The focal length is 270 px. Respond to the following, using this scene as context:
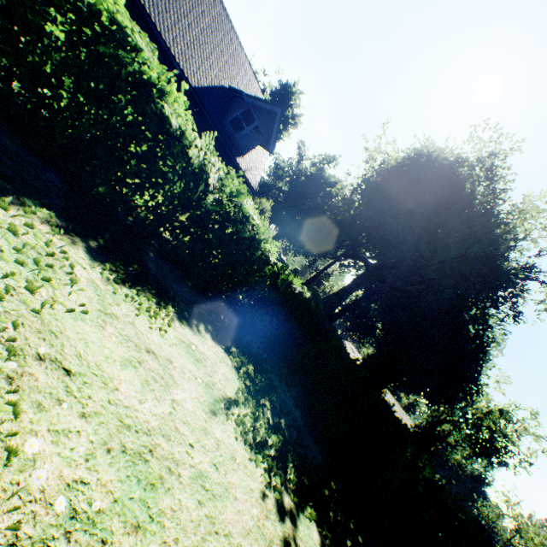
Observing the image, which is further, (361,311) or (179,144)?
(361,311)

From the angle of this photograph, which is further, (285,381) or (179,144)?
(285,381)

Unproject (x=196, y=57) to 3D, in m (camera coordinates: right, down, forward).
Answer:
(-3.59, -10.01, 12.68)

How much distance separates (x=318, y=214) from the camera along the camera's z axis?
192 feet

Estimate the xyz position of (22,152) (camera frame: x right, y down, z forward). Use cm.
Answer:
(-352, -170, 384)

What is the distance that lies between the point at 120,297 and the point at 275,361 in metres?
6.71

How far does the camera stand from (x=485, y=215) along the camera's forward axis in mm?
22094

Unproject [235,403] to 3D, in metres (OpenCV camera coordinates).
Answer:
(-0.66, 2.26, 4.74)

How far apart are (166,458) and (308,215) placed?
63.0 meters

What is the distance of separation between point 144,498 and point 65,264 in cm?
236

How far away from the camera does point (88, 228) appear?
405cm

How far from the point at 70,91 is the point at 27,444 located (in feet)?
16.5

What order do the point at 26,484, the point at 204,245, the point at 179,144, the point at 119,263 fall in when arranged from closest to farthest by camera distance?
the point at 26,484 < the point at 119,263 < the point at 179,144 < the point at 204,245

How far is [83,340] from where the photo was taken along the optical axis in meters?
2.70

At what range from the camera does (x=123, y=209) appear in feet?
17.7

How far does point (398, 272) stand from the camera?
1607 inches

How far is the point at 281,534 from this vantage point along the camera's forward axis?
358cm

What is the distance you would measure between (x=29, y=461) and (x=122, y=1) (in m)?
5.06

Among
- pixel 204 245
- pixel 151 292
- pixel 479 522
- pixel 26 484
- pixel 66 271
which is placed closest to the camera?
pixel 26 484

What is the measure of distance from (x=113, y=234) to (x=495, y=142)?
39.4 meters

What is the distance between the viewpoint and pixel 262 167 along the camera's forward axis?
58.0 feet

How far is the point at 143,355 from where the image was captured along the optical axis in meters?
3.37

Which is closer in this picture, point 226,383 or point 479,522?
point 226,383
